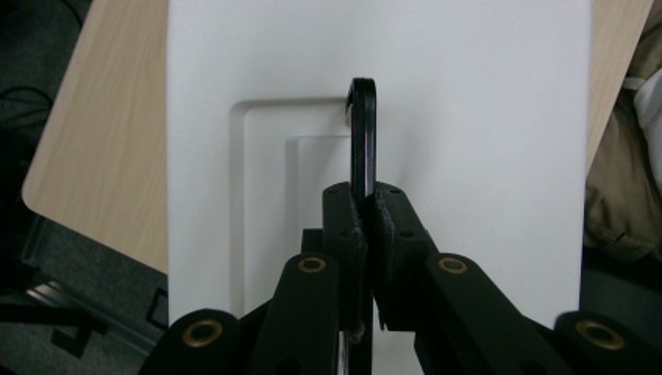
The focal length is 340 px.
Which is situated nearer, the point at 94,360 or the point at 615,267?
the point at 615,267

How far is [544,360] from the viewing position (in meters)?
0.049

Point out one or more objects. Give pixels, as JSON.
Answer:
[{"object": "lid", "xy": [469, 117]}]

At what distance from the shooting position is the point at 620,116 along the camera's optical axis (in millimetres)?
393

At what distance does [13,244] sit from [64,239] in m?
0.171

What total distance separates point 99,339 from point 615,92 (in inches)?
57.99

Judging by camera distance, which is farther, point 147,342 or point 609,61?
point 147,342

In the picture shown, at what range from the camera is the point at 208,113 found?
0.139 metres

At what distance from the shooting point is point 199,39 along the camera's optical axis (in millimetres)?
134

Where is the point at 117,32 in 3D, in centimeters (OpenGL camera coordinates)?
(-26.6, 19.4, -41.9)

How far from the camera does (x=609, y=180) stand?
38.6cm

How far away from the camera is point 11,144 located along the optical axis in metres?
1.168

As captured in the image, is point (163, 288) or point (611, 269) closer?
point (611, 269)

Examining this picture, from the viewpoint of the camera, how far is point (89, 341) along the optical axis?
114.8cm

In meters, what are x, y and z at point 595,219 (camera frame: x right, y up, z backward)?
(0.325, -0.039, -0.413)

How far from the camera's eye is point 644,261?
0.433 meters

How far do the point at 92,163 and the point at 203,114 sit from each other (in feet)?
1.215

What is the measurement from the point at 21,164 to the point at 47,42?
0.461 meters
